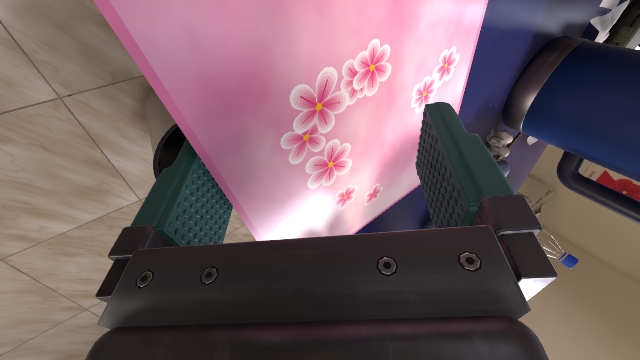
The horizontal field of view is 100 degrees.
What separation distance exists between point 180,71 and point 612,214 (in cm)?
285.7

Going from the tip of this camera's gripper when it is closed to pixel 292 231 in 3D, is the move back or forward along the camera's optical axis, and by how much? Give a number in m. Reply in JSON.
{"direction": "forward", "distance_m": 0.049}

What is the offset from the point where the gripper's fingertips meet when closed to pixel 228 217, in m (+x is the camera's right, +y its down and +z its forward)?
(-0.045, 0.033, 0.003)

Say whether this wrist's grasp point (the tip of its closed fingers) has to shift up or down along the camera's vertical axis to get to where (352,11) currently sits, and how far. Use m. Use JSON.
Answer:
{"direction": "up", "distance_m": 0.057}

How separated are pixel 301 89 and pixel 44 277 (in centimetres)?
120.1

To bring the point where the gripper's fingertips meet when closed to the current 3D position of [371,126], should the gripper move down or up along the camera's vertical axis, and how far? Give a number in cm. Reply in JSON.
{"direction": "up", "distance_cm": 1.8}

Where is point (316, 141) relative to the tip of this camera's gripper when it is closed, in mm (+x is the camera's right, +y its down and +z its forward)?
(-1, -6, 15)

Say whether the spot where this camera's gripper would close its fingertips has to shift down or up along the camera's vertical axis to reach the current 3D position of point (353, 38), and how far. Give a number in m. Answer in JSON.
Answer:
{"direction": "up", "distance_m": 0.050}

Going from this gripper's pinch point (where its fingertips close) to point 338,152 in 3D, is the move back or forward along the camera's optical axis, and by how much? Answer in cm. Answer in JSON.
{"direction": "forward", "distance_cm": 3.1}

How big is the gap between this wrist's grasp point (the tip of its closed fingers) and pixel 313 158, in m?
0.02

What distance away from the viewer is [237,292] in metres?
0.06

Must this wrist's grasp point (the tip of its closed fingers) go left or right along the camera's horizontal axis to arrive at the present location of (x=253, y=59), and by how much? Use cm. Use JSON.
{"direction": "left", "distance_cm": 2.4}

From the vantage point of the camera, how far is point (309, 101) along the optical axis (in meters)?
0.13

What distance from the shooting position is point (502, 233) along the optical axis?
69mm

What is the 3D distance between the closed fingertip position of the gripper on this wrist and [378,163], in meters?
0.08

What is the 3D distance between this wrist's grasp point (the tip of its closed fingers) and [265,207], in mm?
47

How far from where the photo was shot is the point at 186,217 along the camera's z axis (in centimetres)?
10.1

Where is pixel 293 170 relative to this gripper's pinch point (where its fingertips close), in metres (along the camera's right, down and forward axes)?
(-0.014, 0.009, 0.017)

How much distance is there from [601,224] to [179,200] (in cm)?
291.9

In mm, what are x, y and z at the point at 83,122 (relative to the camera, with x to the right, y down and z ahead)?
(-616, -150, 699)
